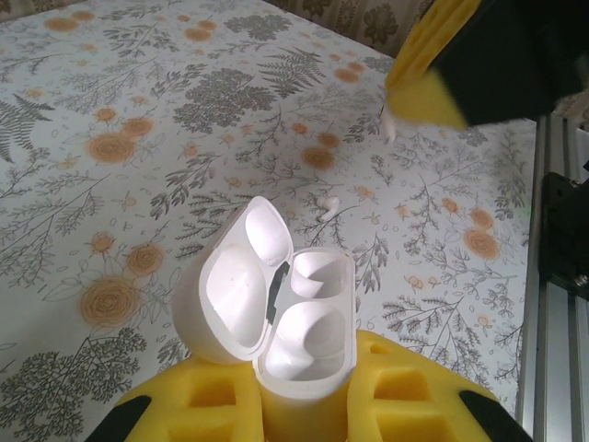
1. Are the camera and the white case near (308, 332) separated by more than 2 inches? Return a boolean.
True
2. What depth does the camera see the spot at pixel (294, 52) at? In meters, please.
0.576 meters.
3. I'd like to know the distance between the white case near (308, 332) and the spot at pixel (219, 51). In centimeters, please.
53.9 centimeters.
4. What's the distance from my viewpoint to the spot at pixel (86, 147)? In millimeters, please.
356 millimeters.
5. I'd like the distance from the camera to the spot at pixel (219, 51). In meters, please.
0.530 meters.
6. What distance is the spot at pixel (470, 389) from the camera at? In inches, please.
2.4 inches.
